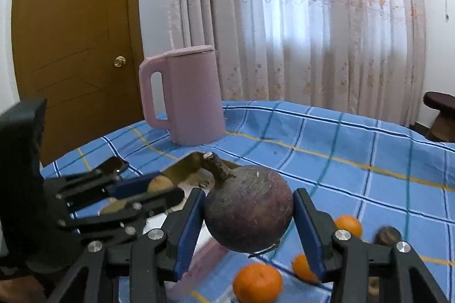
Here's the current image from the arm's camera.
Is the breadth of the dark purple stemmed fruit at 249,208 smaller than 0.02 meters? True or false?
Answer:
false
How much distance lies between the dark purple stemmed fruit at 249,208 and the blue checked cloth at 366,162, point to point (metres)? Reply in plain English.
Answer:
I'd say 0.327 meters.
